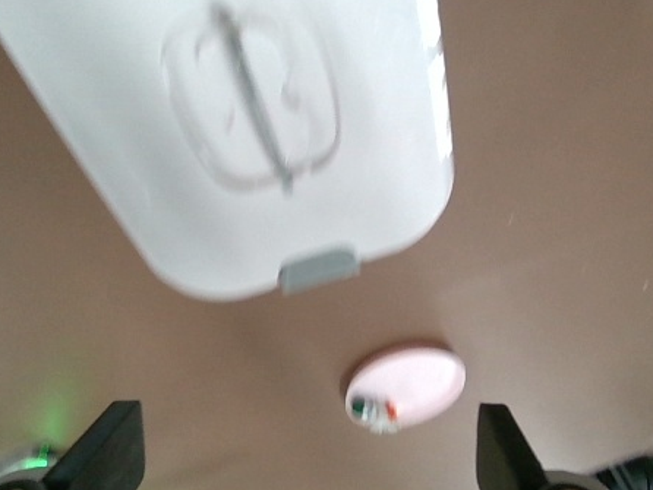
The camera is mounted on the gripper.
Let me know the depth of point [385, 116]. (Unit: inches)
14.6 in.
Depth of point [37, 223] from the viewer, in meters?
0.562 m.
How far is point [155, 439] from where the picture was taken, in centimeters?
85.0 cm.
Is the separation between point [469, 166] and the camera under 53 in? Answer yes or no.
Yes.
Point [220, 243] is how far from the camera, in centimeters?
41.7 cm.
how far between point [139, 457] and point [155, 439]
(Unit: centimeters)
75.8 cm.
